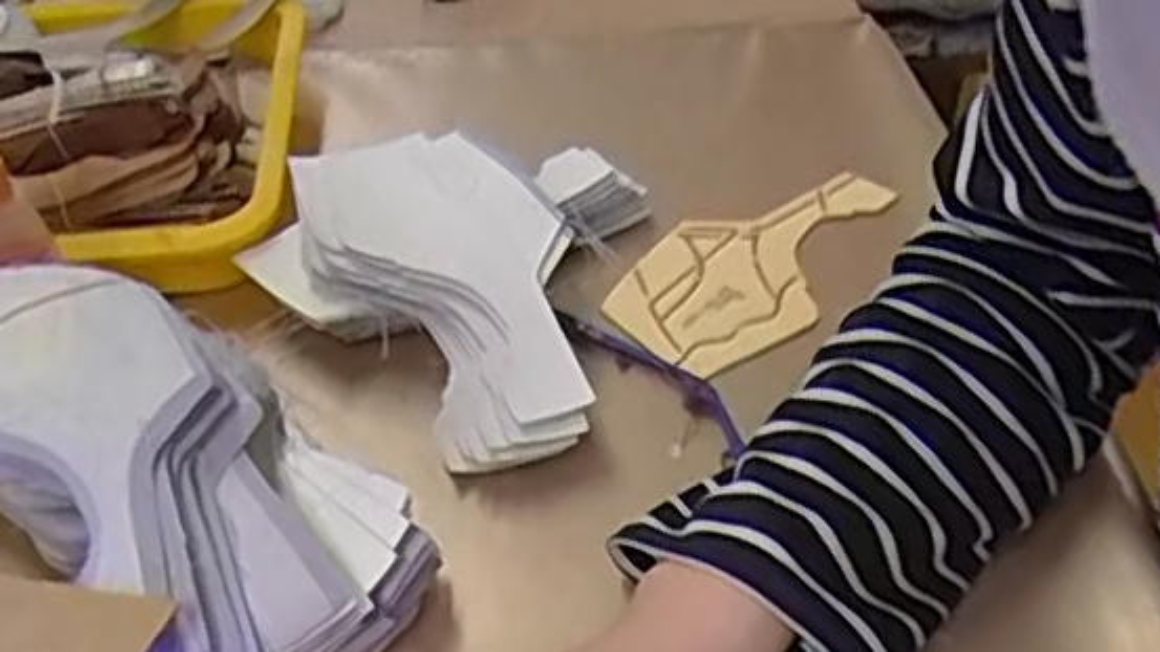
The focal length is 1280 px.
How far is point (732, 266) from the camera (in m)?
0.582
